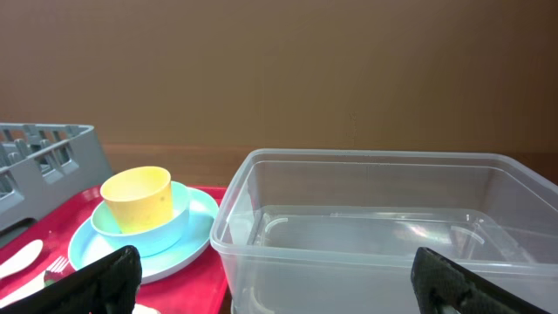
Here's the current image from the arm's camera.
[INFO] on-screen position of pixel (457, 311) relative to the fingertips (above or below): below
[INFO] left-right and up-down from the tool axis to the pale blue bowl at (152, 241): 6 inches left, 6 inches down
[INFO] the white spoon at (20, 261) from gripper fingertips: 16 inches
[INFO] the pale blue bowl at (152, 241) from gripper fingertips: 11 inches
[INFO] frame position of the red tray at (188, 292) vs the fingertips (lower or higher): lower
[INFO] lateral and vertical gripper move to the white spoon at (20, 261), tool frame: 12 inches left, 7 inches down
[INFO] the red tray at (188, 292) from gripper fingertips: 10 inches
